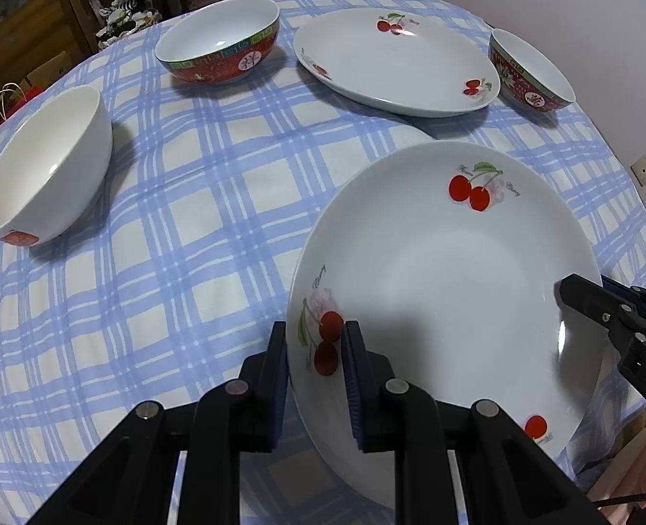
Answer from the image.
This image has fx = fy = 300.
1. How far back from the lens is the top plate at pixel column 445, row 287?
14.8 centimetres
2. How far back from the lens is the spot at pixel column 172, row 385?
13.7 centimetres
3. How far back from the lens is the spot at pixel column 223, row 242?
16.5 centimetres
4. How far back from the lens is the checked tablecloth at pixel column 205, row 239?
16.5 centimetres
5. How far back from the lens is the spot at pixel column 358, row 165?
18.0 centimetres
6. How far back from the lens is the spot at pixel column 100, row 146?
14.3 centimetres
